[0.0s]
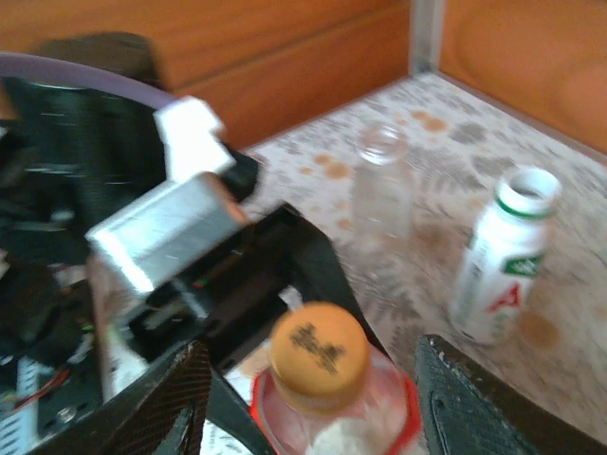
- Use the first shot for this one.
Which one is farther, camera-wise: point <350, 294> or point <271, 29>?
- point <271, 29>
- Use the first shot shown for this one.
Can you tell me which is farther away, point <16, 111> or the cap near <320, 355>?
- point <16, 111>
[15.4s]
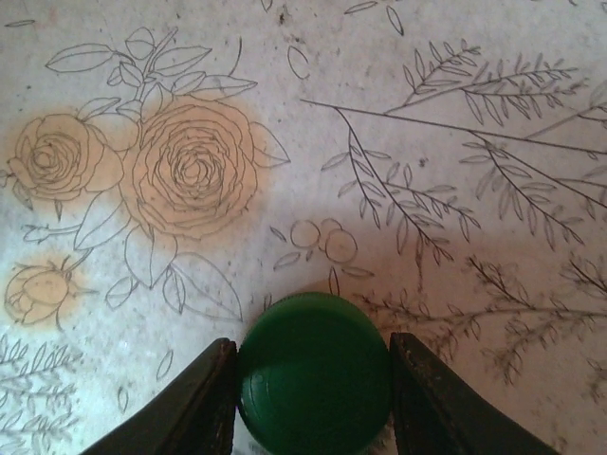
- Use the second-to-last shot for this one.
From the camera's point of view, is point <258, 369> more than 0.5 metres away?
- no
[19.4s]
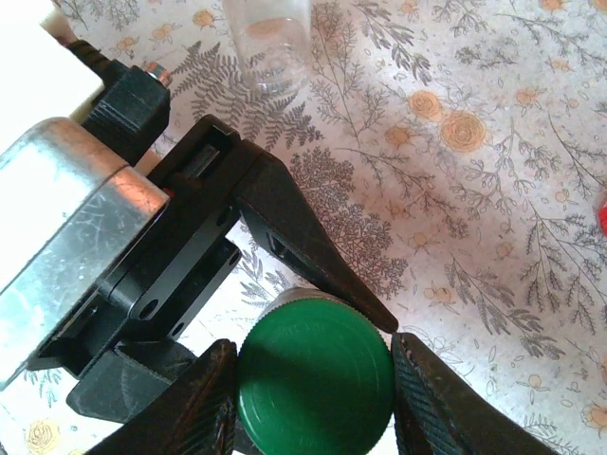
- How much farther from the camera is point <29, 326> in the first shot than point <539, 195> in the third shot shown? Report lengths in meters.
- 0.059 metres
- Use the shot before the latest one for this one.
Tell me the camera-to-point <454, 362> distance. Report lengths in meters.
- approximately 0.099 metres
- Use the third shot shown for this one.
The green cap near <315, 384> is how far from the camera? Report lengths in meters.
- approximately 0.088 metres
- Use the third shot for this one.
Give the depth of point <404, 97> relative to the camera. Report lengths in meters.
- approximately 0.328 metres
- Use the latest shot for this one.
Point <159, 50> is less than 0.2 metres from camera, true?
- no
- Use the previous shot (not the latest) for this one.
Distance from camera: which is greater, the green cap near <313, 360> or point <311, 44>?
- point <311, 44>
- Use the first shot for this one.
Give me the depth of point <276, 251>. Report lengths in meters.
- approximately 0.175 metres
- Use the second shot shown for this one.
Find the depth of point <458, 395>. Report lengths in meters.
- approximately 0.062 metres
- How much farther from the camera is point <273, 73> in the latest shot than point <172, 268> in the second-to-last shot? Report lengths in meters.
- 0.228 metres
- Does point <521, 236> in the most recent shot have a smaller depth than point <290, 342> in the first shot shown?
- no
